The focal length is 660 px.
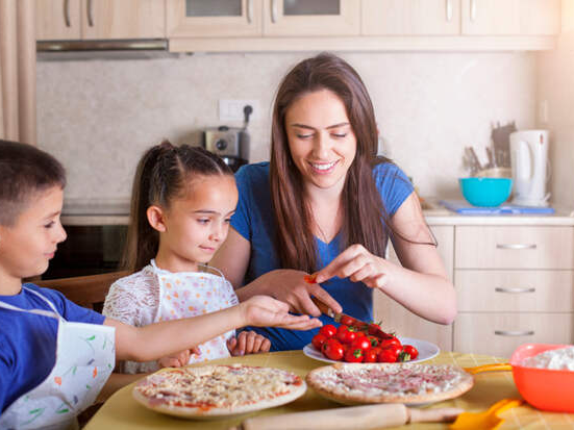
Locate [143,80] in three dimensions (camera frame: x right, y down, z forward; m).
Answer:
(-0.73, -0.68, 3.33)

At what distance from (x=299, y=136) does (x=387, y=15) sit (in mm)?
1684

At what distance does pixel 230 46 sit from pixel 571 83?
4.99 feet

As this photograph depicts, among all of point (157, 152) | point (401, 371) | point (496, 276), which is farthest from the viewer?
point (496, 276)

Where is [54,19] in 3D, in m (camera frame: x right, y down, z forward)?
(-1.07, -0.90, 2.99)

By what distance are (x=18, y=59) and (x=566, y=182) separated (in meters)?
2.39

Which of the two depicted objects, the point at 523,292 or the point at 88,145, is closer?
the point at 523,292

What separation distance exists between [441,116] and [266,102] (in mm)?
888

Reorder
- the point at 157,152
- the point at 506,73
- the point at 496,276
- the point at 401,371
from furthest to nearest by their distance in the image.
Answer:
the point at 506,73, the point at 496,276, the point at 157,152, the point at 401,371

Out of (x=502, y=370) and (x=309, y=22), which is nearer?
(x=502, y=370)

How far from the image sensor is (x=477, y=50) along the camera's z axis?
3056mm

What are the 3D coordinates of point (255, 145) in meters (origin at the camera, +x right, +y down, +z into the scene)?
(-0.16, -0.35, 3.31)

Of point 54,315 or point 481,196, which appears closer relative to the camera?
point 54,315

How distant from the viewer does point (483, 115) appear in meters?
3.32

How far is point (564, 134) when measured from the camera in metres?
2.97

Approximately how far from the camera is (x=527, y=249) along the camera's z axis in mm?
2793

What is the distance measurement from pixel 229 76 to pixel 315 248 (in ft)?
6.22

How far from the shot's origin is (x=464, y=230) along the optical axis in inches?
109

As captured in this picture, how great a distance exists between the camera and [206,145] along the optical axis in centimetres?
314

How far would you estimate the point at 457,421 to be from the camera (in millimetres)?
839

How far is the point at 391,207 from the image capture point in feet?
5.38

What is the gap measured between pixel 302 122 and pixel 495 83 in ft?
6.94

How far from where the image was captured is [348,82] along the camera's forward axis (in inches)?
60.1
